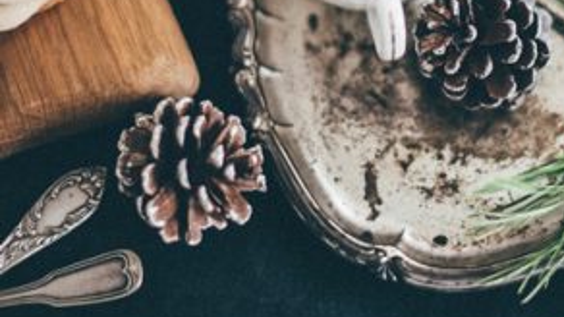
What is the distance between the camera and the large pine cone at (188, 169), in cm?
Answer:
~61.2 centimeters.
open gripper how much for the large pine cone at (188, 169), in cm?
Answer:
~5.4 centimeters.
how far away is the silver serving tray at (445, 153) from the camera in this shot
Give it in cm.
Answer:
~63.0 centimeters.
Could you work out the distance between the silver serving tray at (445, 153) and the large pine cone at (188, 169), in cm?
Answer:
~9.8 centimeters.
